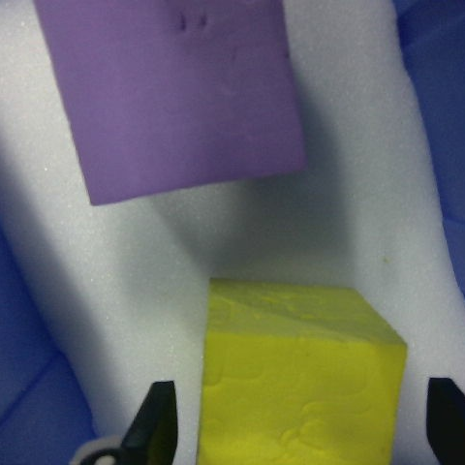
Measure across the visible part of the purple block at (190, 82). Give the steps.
Real size: about 5.6 cm
Opposite edges: (64, 102), (290, 68)
Apparent size = sqrt((290 - 64)^2 + (102 - 68)^2) = 229 px
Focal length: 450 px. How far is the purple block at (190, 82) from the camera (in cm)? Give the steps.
Distance from the camera = focal length * real size / apparent size = 450 * 5.6 / 229 = 11.0 cm
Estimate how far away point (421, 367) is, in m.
0.196
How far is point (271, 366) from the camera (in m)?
0.130
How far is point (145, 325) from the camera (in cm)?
18.0
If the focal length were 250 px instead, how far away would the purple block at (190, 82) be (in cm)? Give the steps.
Distance from the camera = focal length * real size / apparent size = 250 * 5.6 / 229 = 6.1 cm
